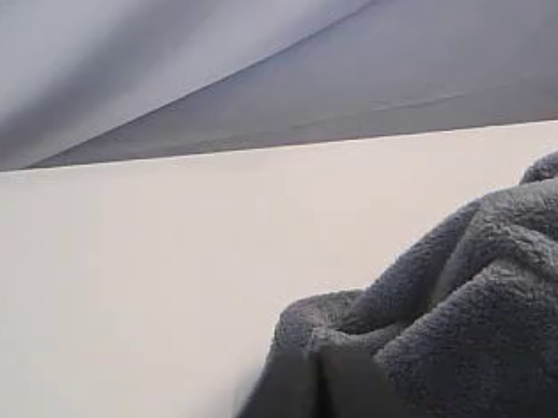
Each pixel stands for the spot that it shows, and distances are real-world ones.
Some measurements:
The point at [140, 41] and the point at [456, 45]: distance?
Approx. 16.4 inches.

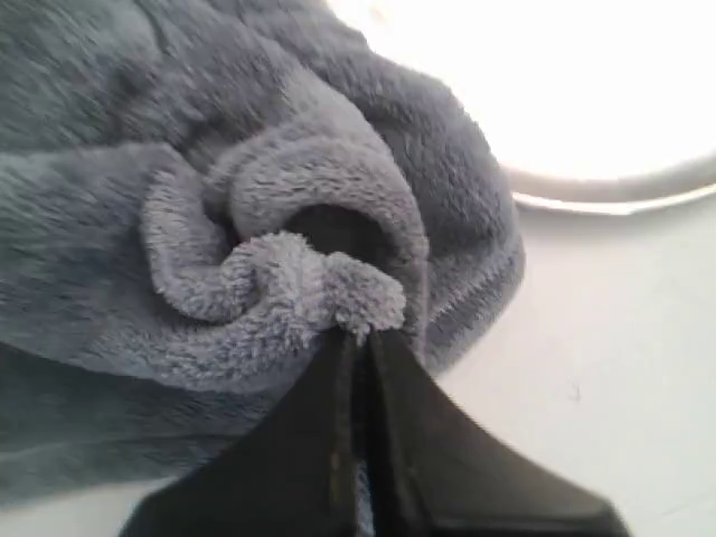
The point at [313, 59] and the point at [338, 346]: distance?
Approx. 3.7 inches.

